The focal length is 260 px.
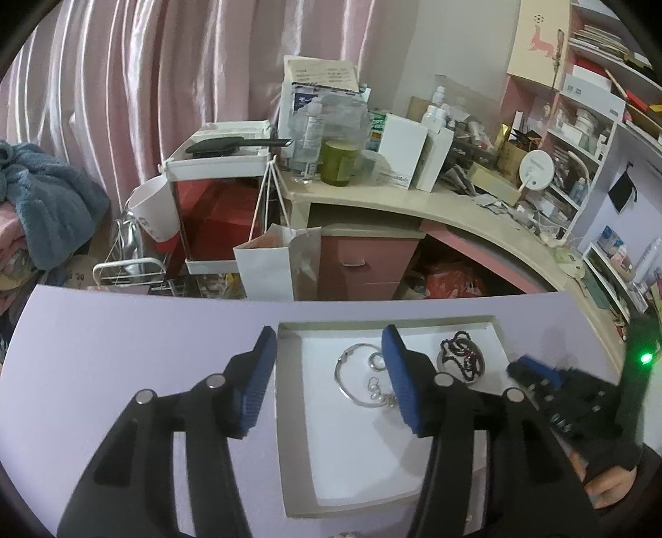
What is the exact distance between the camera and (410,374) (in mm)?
86

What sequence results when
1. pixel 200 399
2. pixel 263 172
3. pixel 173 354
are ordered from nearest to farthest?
pixel 200 399 < pixel 173 354 < pixel 263 172

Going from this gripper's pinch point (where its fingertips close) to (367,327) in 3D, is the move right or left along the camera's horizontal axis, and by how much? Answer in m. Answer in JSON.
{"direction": "right", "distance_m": 0.041}

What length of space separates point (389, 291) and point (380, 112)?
55.7cm

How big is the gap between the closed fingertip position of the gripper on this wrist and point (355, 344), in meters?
0.147

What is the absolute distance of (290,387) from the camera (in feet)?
0.725

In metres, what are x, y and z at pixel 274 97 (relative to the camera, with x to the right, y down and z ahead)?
(-0.176, -0.548, 0.655)

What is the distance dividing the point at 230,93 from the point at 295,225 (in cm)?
47.4

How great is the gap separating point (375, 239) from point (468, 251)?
268mm

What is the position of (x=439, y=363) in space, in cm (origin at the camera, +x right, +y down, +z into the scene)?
(12.7, 10.7, 26.2)

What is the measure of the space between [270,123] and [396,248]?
0.516m

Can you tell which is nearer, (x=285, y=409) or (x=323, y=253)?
(x=285, y=409)

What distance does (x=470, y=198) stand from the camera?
0.733m

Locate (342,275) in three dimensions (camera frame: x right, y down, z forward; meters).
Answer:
(0.036, 0.013, 0.724)

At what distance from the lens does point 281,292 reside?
550mm

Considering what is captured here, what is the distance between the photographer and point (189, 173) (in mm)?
395

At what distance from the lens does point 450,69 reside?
660mm

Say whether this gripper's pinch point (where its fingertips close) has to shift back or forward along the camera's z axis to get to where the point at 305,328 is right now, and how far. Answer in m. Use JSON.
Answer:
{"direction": "forward", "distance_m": 0.129}

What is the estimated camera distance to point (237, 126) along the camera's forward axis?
63.9cm

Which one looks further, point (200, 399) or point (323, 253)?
point (323, 253)

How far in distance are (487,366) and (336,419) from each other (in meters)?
0.208

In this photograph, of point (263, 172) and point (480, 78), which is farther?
point (480, 78)

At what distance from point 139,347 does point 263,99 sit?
29.82 inches

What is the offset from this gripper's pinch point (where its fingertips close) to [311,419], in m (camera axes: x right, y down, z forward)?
(-0.016, 0.101, 0.073)

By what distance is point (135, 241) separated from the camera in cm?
52.2

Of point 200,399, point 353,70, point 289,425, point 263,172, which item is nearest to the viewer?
point 200,399

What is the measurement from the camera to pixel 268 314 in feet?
0.922
